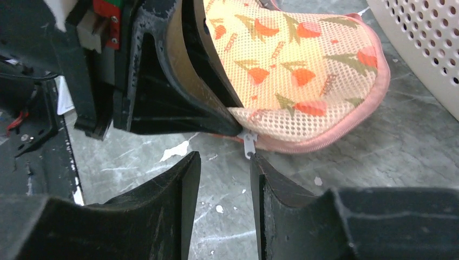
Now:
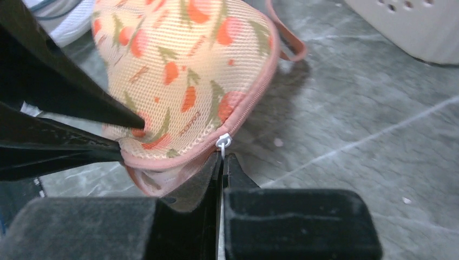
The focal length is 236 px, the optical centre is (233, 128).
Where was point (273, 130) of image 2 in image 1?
[315, 169]
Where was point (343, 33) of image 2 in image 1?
[396, 89]
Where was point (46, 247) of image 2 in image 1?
on the gripper
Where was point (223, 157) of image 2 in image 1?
on the gripper
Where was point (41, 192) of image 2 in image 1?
[76, 178]
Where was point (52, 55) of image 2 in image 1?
moved
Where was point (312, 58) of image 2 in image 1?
hidden
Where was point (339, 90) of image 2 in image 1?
[385, 144]
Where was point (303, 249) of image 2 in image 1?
on the gripper
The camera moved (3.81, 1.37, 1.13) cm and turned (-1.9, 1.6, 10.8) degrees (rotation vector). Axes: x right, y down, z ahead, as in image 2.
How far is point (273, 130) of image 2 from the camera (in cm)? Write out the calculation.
In image 1: (315, 169)
Lens distortion: small
Corrected for the turn = (315, 169) rotated by (1.9, -1.6, -10.8) degrees = (313, 145)
Parallax in x = 313 - 273 = 40 px
Pixels from centre = 313 - 233 = 80 px
Depth = (focal length × move right - pixels from centre × move ahead) / parallax = (236 × 3.81 - 80 × 1.13) / 40 = (899.16 - 90.4) / 40 = 808.76 / 40 = 20.2 cm
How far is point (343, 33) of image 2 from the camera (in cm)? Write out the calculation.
In image 1: (396, 89)
Lens distortion: small
Corrected for the turn = (396, 89) rotated by (1.9, -1.6, -10.8) degrees = (377, 53)
Parallax in x = 377 - 343 = 34 px
Pixels from centre = 377 - 233 = 144 px
Depth = (focal length × move right - pixels from centre × move ahead) / parallax = (236 × 3.81 - 144 × 1.13) / 34 = (899.16 - 162.72) / 34 = 736.44 / 34 = 21.7 cm
